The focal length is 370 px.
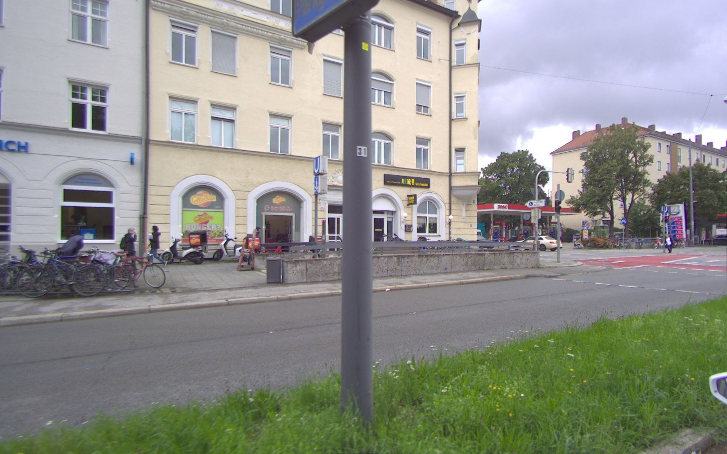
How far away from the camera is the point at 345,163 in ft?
7.24

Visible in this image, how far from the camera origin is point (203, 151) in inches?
694

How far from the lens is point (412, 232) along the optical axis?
23.7 metres

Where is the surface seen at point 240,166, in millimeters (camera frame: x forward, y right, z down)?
(18427, -6222, -3011)

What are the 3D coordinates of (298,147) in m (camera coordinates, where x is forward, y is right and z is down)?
(19.96, -3.64, -4.22)

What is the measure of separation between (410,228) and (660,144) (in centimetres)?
5976

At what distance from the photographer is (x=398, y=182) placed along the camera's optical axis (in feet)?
76.1

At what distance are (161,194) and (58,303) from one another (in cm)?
985

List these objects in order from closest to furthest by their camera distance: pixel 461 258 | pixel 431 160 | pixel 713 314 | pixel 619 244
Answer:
pixel 713 314 → pixel 461 258 → pixel 431 160 → pixel 619 244

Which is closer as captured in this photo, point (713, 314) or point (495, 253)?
point (713, 314)

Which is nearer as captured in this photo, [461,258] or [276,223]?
[461,258]

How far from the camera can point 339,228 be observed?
219 cm

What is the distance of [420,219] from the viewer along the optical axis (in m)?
24.5

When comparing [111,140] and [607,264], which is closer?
[111,140]

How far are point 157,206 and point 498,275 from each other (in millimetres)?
14652

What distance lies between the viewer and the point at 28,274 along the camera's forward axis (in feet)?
29.0

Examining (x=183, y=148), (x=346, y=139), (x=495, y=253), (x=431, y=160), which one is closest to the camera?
(x=346, y=139)

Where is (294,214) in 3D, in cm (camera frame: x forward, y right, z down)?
(2020, -392, -80)

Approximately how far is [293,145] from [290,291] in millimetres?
11961

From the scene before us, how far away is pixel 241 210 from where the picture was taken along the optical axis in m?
18.5

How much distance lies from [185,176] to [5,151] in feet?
20.3

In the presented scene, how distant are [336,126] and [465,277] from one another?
35.9 ft

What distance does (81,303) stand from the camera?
7911mm
